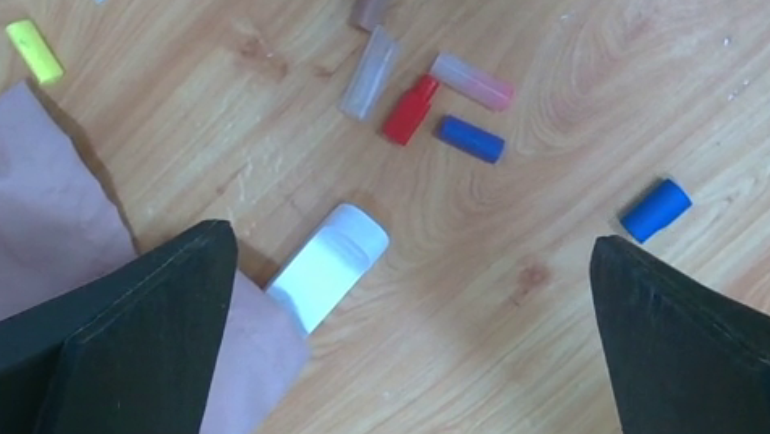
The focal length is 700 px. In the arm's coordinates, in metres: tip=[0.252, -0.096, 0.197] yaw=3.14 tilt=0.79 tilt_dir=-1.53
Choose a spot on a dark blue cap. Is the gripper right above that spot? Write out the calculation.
Dark blue cap: pixel (473, 140)
Spot straight below the gripper: (430, 159)
Gap right in the picture ≈ 0.020 m
Gap up in the picture ≈ 0.011 m
Picture right, in the arm's axes = (cos(yaw), sin(yaw)) = (cos(3.14), sin(3.14)) = (-1.000, 0.002)
Picture up, in the arm's axes = (-sin(yaw), cos(yaw)) = (-0.002, -1.000)
Move = gap right × picture right + gap up × picture up = 0.020 × (-1.000, 0.002) + 0.011 × (-0.002, -1.000) = (-0.020, -0.011) m
Target = tip + move = (0.252, -0.096) + (-0.020, -0.011) = (0.232, -0.107) m
Length of the move = √((-0.020)² + (-0.011)²) = 0.023 m
Lined up (within 0.02 m)? 0.023 ≥ 0.02, so no
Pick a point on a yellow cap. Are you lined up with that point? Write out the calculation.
Yellow cap: pixel (25, 38)
Spot straight below the gripper: (430, 159)
Gap right in the picture ≈ -0.190 m
Gap up in the picture ≈ 0.055 m
Picture right, in the arm's axes = (cos(yaw), sin(yaw)) = (cos(3.14), sin(3.14)) = (-1.000, 0.002)
Picture up, in the arm's axes = (-sin(yaw), cos(yaw)) = (-0.002, -1.000)
Move = gap right × picture right + gap up × picture up = -0.190 × (-1.000, 0.002) + 0.055 × (-0.002, -1.000) = (0.190, -0.055) m
Target = tip + move = (0.252, -0.096) + (0.190, -0.055) = (0.442, -0.151) m
Length of the move = √(0.190² + (-0.055)²) = 0.198 m
Lined up (within 0.02 m)? 0.198 ≥ 0.02, so no
